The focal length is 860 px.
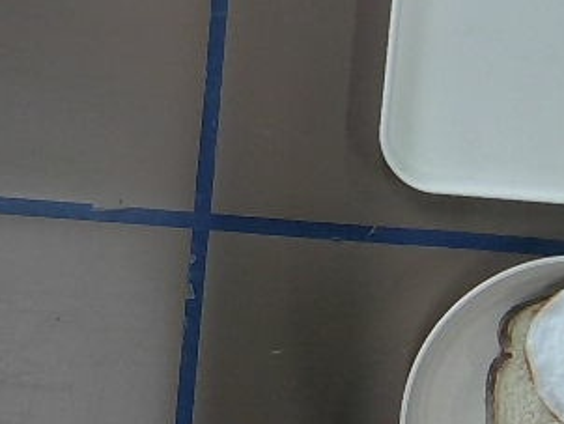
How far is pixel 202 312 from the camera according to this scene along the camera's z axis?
1.663 ft

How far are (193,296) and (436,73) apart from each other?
0.19 metres

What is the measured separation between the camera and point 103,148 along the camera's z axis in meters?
0.49

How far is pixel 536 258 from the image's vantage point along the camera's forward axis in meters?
0.53

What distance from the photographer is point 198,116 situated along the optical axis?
1.637ft

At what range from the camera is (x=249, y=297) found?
1.673ft

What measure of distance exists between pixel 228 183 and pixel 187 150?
0.102 feet

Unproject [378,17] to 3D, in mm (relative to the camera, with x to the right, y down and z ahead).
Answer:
(55, -113, 510)

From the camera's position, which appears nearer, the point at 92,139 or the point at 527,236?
the point at 92,139

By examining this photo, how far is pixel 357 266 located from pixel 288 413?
0.316 ft

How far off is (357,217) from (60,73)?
192 mm

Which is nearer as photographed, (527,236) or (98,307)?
(98,307)

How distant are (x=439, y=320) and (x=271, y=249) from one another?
4.00 inches

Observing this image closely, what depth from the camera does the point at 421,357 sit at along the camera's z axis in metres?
0.50

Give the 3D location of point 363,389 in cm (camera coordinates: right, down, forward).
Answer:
(4.7, 10.5, 52.3)

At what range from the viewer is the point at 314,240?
1.684 feet

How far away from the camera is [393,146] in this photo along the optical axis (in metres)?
0.51

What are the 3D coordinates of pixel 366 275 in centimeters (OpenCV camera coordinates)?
(4.9, 3.7, 51.9)

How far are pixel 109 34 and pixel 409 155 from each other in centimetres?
18.8

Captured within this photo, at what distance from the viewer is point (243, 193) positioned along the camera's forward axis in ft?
1.66
